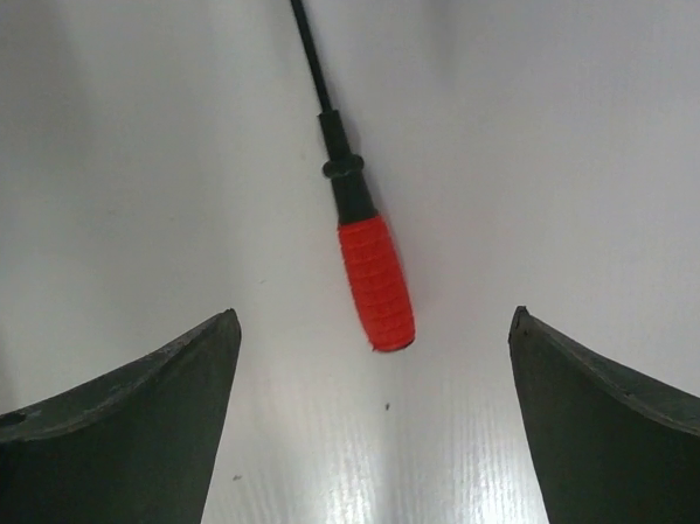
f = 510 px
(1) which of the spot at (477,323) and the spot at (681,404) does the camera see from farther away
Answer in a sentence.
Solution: Between the spot at (477,323) and the spot at (681,404), the one lying at greater depth is the spot at (477,323).
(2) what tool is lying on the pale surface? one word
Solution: Screwdriver
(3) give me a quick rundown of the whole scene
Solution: A screwdriver with a red and black handle and a dark shaft lies on a pale grey-white surface, with the shaft running out of the top of the frame. Two dark gripper fingers come in from the bottom left and bottom right. A few small dark specks are on the surface and there's a bright glare near the bottom.
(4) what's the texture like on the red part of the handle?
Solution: It has raised ridges running around it in bands.
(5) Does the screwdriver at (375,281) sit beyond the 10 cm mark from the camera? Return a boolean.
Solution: True
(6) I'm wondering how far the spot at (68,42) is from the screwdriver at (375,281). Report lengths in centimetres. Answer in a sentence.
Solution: The actual distance between the screwdriver at (375,281) and the spot at (68,42) is close to 15.7 cm.
